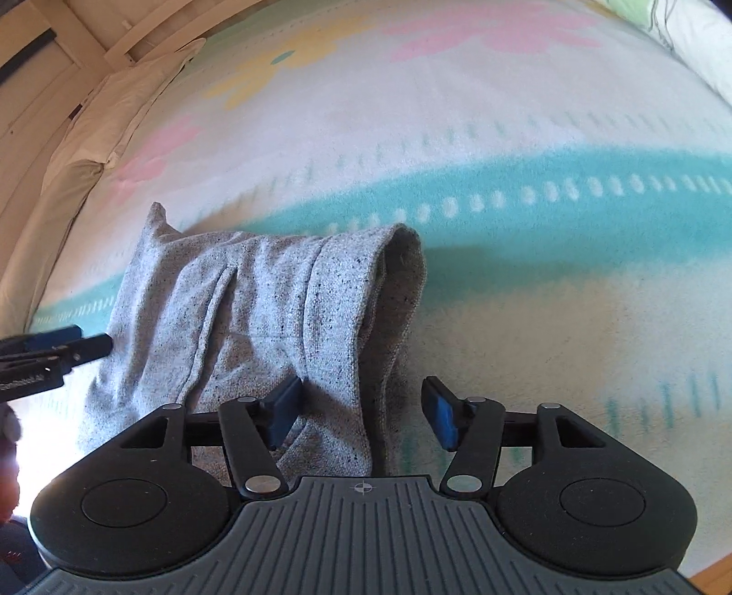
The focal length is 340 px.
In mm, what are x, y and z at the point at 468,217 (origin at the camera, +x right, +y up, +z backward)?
(67, 56, -205)

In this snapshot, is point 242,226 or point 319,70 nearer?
point 242,226

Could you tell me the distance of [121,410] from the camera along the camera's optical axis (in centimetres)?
19.1

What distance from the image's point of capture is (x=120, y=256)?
1.188ft

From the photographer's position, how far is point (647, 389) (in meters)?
0.12

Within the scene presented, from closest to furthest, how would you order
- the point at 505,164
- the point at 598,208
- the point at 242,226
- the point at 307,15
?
the point at 598,208 < the point at 505,164 < the point at 242,226 < the point at 307,15

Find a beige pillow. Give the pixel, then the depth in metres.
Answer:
(123, 105), 0.666 metres

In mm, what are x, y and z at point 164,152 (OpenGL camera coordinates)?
(-336, 262, -469)

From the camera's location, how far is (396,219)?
0.733 feet

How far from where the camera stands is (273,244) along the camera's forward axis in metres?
0.17

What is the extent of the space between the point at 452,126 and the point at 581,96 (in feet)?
0.43

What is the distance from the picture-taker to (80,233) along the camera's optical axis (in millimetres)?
506

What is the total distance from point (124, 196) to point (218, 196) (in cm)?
30.4

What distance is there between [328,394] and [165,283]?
15.0 centimetres

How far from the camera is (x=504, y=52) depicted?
0.28 m

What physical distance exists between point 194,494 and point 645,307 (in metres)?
0.20

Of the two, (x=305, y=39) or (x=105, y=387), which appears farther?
(x=305, y=39)

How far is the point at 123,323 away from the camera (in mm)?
242
